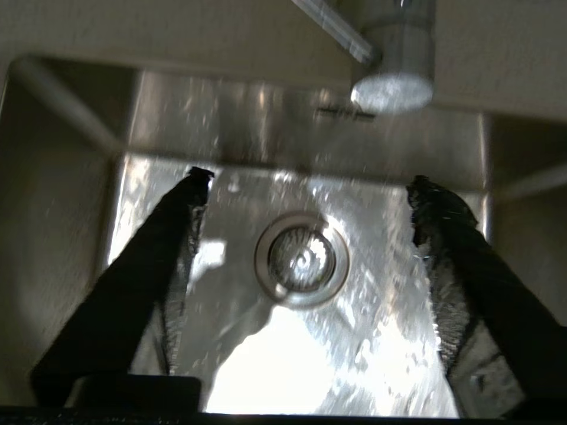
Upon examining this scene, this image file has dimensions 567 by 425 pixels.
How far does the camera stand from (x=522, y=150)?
1.133 feet

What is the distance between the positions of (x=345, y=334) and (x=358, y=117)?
261mm

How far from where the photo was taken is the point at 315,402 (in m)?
0.440

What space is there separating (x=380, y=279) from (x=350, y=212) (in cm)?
8.7

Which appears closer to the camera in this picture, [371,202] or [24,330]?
[24,330]

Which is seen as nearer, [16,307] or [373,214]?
[16,307]

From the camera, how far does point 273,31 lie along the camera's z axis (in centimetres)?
27.2

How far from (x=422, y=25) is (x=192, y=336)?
14.92 inches

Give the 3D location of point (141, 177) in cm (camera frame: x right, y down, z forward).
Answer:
(-16.7, -4.1, 44.9)

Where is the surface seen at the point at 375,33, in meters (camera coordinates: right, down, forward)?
(0.047, -0.091, 0.200)

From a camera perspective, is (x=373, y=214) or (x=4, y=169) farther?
(x=373, y=214)

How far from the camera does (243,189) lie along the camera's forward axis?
0.460 m

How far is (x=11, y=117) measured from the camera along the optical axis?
26.0cm

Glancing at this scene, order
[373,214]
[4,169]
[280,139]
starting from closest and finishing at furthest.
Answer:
[4,169] < [280,139] < [373,214]

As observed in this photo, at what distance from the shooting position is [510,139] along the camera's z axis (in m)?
0.324

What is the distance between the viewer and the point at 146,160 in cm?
44.9

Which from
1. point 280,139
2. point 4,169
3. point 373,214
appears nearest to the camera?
point 4,169

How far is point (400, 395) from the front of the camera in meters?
0.446

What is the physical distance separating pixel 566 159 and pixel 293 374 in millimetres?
347

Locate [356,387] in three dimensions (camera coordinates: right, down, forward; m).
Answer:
(0.083, 0.202, 0.445)

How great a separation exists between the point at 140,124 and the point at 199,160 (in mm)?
101

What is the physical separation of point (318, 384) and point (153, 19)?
39.7 centimetres

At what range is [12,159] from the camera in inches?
10.51
